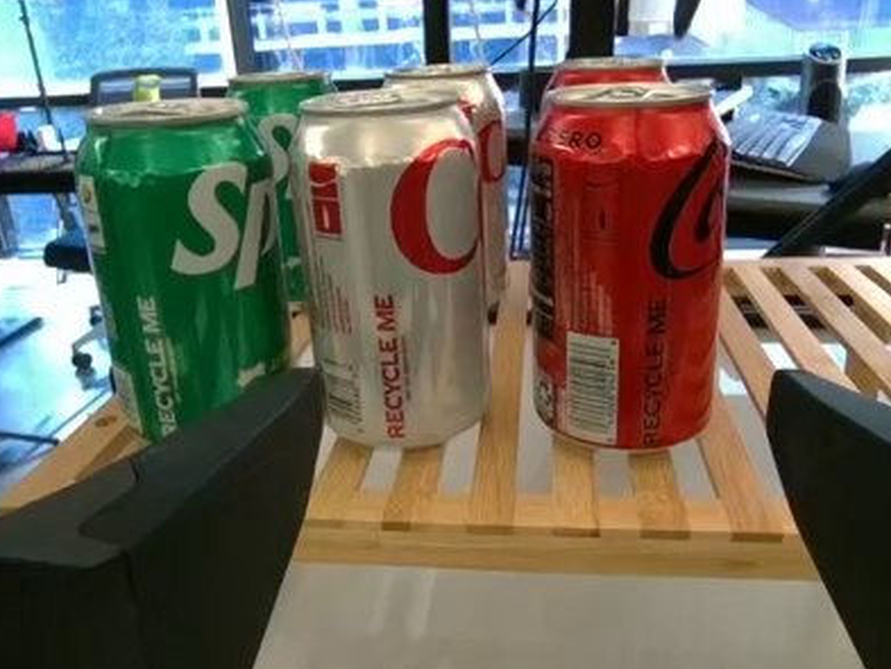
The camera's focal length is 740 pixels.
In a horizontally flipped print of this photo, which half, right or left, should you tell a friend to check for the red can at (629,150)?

Left

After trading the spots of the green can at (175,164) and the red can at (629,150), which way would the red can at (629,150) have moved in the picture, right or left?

Left

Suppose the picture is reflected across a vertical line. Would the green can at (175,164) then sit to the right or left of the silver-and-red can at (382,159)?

Right

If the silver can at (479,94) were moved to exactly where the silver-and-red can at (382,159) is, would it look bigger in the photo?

Yes

